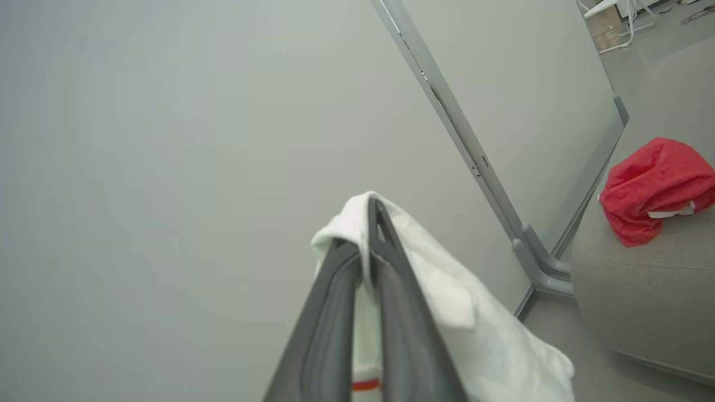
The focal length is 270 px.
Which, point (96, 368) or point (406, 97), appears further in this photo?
point (406, 97)

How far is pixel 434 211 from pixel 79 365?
68.8 centimetres

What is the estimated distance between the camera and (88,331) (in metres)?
0.355

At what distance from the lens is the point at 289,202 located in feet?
1.655

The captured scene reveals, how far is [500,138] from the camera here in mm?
801

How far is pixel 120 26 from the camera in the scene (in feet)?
1.316

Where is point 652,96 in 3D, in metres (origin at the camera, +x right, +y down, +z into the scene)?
(0.882, -0.289, 0.766)

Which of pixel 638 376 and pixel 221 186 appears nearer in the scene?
pixel 221 186

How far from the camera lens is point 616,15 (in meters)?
2.748

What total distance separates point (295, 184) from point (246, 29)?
0.298 metres

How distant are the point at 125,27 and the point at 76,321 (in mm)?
442

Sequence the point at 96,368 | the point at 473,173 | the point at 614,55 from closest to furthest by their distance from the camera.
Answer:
the point at 96,368, the point at 473,173, the point at 614,55

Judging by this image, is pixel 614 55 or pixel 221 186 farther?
pixel 614 55

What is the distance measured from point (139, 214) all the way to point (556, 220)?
3.653ft

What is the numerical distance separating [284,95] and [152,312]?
419 mm

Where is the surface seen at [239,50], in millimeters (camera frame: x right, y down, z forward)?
(-214, -257, 481)

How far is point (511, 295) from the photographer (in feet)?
2.537

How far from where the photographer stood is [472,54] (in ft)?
2.520

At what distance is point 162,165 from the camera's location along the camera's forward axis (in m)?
0.412

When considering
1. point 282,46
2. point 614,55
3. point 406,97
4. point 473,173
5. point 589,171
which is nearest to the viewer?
point 282,46

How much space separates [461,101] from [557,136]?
45.8 cm

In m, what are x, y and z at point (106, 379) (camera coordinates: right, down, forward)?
(-0.357, 0.265, 0.360)

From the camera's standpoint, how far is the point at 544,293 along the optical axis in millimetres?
844
